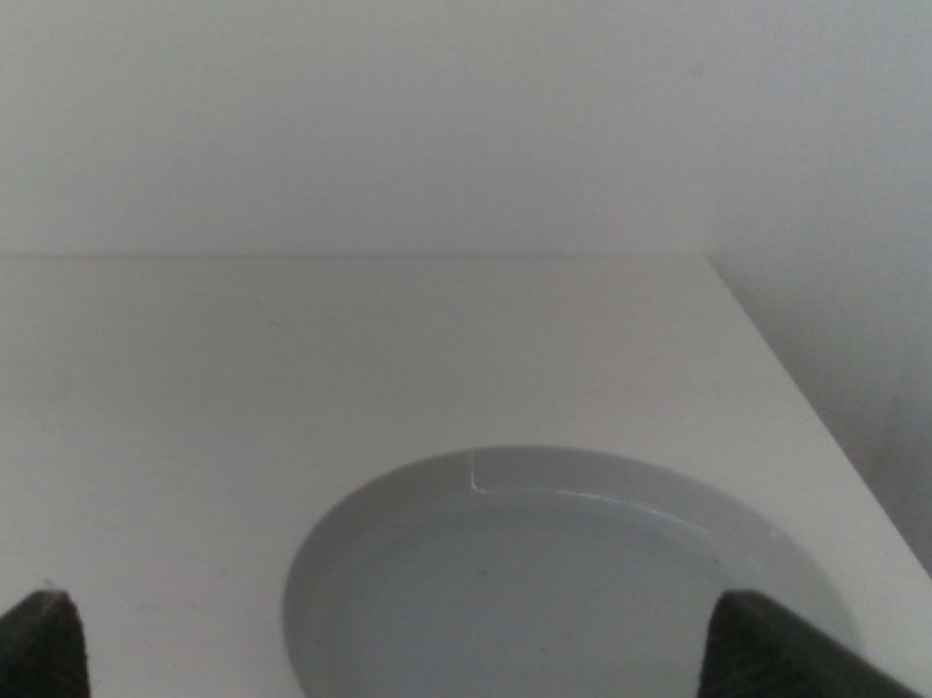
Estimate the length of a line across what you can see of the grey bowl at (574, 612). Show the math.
Real size ≈ 18.7 cm
Edge pixels: (283, 623), (853, 623)
Apparent size = 853 - 283 = 570 px
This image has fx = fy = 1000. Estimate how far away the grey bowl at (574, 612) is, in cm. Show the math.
Depth = focal length · real size / apparent size = 1000 · 18.7 / 570 = 32.8 cm
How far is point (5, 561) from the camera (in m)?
0.378
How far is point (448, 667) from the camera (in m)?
0.330
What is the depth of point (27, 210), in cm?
61.5
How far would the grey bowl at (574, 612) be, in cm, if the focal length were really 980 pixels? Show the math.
Depth = focal length · real size / apparent size = 980 · 18.7 / 570 = 32.2 cm
